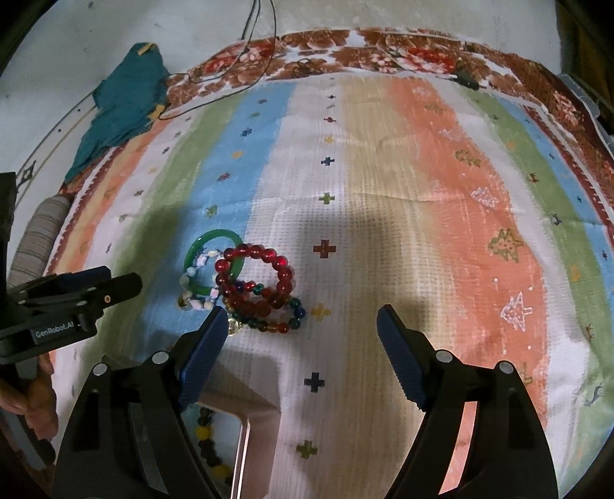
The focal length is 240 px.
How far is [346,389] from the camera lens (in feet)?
0.49

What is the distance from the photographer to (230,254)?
212 millimetres

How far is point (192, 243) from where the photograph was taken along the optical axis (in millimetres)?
250

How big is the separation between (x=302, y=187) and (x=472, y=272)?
0.638 feet

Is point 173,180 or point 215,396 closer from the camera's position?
point 215,396

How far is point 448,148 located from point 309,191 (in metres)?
0.20

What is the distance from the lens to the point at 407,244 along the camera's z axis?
19.8 centimetres

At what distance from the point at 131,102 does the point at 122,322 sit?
75.7 centimetres

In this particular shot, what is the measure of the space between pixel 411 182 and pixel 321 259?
133mm

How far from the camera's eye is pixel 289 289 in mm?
193

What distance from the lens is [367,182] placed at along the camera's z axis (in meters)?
0.24

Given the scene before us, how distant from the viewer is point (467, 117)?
29.6 centimetres

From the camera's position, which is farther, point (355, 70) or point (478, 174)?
point (355, 70)

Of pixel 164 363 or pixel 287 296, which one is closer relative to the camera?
pixel 164 363

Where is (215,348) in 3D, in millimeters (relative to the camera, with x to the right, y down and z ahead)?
(-39, 42, 91)

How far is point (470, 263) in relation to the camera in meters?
0.18

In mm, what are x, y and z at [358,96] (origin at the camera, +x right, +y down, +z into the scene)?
(96, -284, 362)
